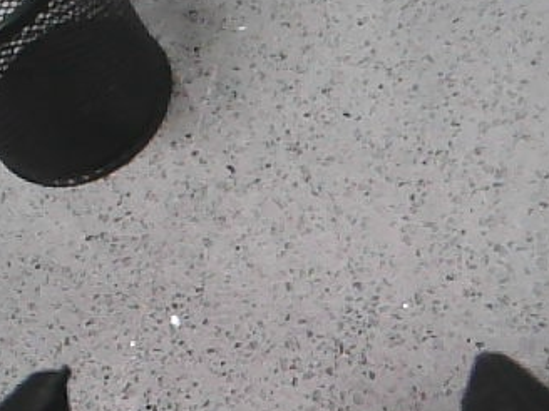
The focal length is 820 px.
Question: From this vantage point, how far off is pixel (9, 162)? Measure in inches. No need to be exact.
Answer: 13 in

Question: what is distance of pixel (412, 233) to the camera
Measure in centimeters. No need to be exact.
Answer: 29 cm

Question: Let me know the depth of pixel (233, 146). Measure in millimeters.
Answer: 324 mm

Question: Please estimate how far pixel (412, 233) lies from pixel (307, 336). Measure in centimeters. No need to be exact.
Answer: 5 cm

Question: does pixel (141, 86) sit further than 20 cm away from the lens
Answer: yes

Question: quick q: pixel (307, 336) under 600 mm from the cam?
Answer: yes

